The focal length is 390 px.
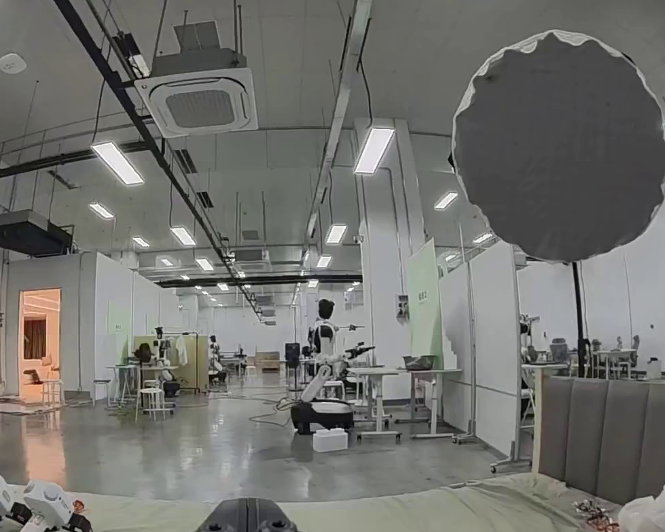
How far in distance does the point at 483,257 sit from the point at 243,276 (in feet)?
18.24

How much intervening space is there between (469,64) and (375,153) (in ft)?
7.90

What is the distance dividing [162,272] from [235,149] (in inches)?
119.66

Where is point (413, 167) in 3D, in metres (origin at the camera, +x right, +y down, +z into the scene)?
(1.529, -1.834, 7.049)

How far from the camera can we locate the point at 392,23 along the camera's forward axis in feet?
15.49

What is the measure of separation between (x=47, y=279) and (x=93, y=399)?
2674 millimetres

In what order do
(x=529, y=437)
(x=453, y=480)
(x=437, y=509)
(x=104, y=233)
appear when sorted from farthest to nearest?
(x=104, y=233)
(x=529, y=437)
(x=453, y=480)
(x=437, y=509)

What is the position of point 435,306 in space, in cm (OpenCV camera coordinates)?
(113.7, 41.6, 418.5)

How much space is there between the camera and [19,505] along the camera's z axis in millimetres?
621

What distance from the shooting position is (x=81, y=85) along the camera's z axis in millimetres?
4793

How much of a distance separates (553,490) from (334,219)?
728.6 centimetres

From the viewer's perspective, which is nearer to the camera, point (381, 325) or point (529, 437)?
point (529, 437)

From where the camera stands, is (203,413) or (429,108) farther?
(429,108)

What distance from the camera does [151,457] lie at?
2909 mm

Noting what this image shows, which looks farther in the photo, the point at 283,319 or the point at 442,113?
the point at 283,319

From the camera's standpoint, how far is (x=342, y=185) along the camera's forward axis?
769.6 cm

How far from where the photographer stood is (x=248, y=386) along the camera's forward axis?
6978 millimetres

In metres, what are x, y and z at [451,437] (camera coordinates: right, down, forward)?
(1.304, 1.697, 3.655)

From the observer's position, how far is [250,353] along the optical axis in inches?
286.98

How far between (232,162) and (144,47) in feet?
11.28

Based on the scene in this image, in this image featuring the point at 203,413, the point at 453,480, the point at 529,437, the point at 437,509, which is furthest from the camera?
the point at 203,413

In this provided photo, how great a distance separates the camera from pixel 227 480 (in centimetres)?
247.0

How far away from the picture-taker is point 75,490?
73.61 inches
